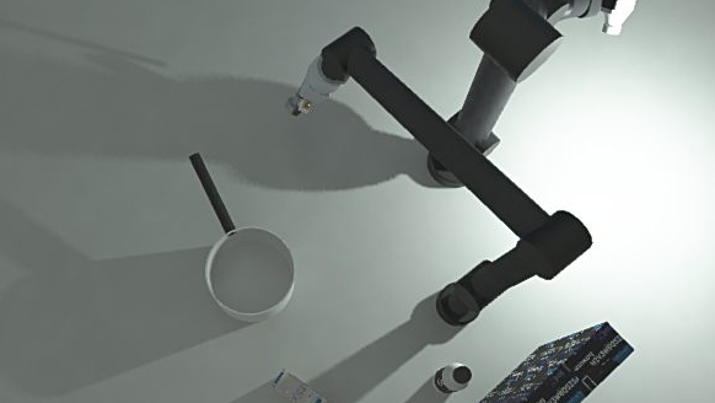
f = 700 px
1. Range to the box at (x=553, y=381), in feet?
About 3.5 ft from the camera.
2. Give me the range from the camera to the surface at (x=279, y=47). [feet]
The surface at (x=279, y=47) sits about 5.1 ft away.
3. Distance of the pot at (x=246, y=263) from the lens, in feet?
4.6 ft, roughly.
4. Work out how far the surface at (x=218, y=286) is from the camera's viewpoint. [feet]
That's 4.5 ft.
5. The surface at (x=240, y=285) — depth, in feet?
4.5 ft from the camera.
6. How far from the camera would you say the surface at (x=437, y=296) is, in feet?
About 4.6 ft from the camera.
